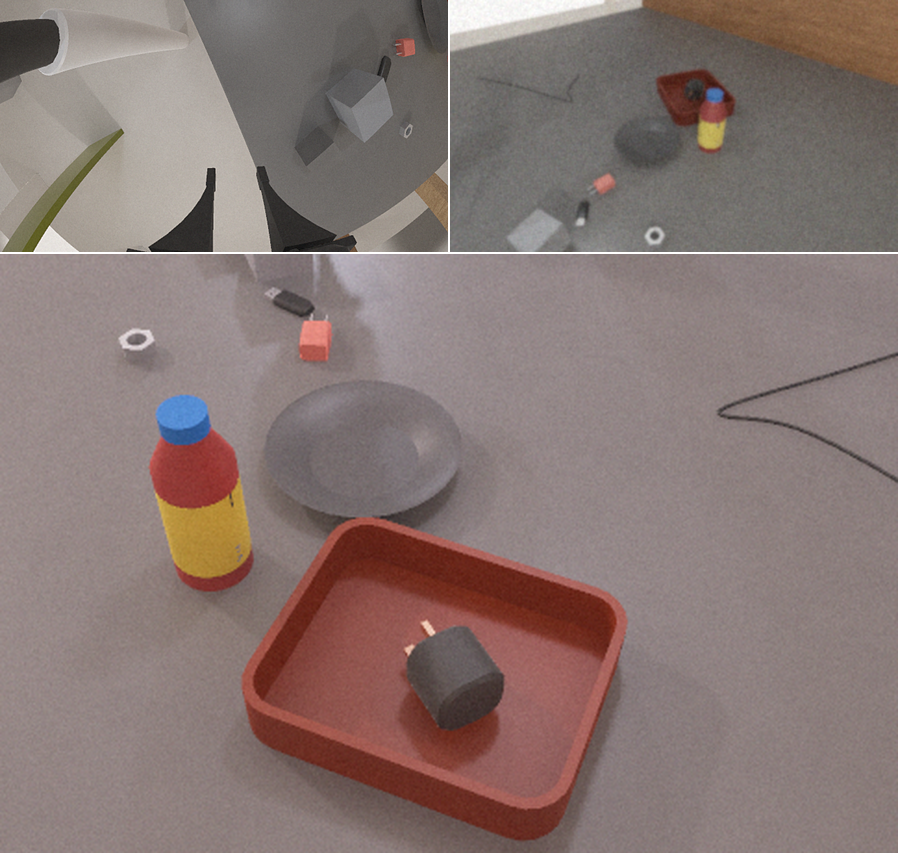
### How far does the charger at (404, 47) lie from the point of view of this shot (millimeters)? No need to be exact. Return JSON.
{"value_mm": 142}

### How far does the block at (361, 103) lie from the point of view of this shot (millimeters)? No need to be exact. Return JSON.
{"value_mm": 141}

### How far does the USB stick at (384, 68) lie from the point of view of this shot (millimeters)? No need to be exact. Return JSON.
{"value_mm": 165}

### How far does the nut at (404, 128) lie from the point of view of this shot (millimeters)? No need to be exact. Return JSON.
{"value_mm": 202}

